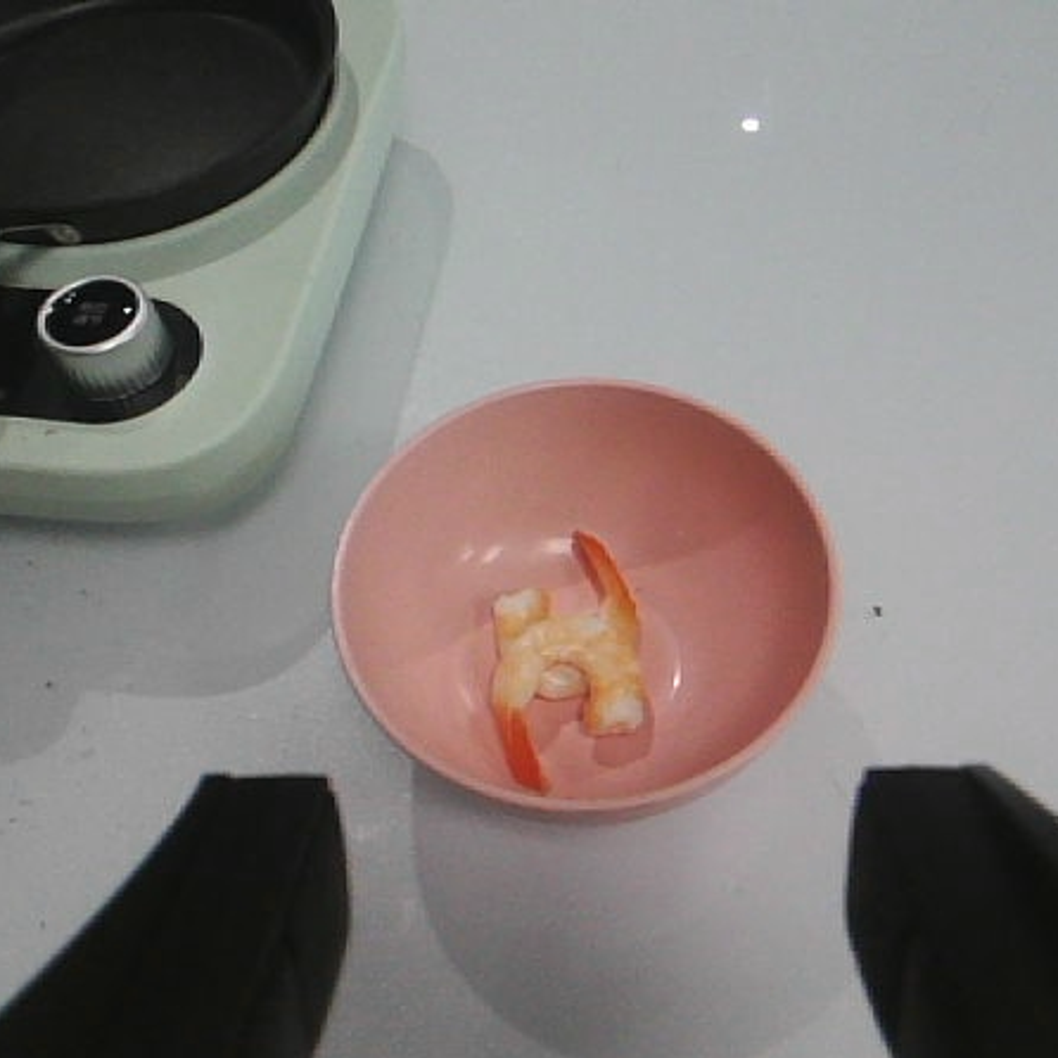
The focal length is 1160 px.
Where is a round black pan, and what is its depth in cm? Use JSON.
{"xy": [112, 119], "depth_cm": 42.6}
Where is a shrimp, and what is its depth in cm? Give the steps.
Location: (549, 651)
Endpoints: (496, 667), (640, 654)
Span in pixels = √((640 − 496)² + (667 − 654)²) = 145 px
Real span ≈ 4.3 cm
Depth = focal length × real span / span in pixels = 1160 × 4.3 / 145 = 34.4 cm
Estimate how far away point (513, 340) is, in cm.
43.9
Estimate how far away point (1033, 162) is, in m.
0.490
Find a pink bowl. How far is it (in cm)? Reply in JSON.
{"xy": [470, 515], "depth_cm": 35.6}
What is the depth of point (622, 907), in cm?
32.3
